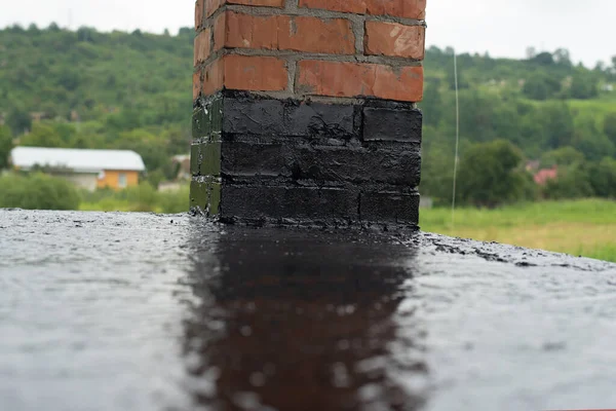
Q: what length is the red brick located at (289, 33)
A: 0.25m.
